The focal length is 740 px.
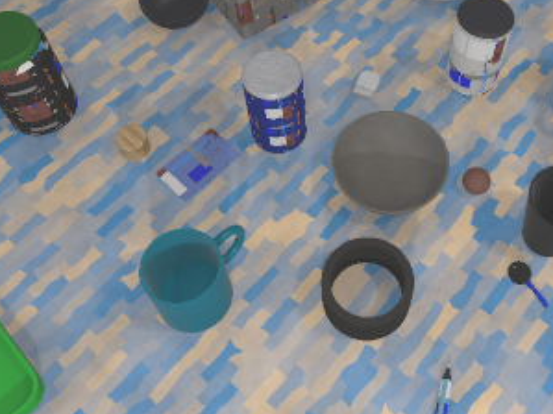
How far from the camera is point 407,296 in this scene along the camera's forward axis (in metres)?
0.742

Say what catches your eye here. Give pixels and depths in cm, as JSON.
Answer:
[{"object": "mug", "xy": [189, 274], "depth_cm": 81.9}]

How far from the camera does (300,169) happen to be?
0.870m

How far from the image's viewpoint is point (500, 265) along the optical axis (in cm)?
79.8

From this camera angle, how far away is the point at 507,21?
79.4 cm

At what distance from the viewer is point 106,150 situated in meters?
0.901

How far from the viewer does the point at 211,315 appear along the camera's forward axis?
2.526 feet

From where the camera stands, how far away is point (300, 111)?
82.3 centimetres

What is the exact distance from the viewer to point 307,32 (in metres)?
0.959
